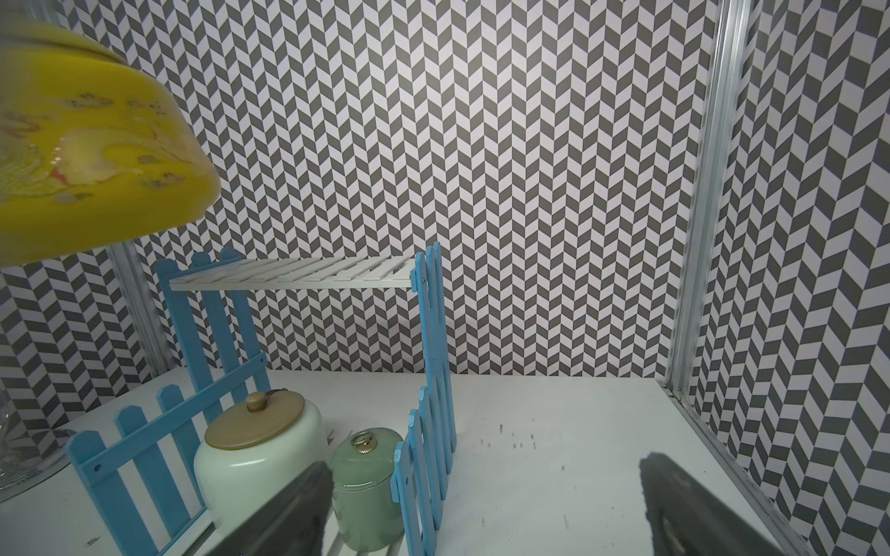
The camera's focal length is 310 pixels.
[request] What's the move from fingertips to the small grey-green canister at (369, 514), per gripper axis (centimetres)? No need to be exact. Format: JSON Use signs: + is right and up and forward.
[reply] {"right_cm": -10, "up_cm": -24, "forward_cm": 12}
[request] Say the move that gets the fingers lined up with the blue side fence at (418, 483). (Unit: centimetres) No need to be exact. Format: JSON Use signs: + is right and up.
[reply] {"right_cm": -5, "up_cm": -20}
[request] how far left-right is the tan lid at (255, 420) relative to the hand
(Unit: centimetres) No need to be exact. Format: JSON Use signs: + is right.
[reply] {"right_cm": -25}
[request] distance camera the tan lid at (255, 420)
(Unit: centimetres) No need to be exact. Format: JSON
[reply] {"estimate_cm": 36}
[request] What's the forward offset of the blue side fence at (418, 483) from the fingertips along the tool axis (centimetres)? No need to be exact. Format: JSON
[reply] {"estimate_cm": 12}
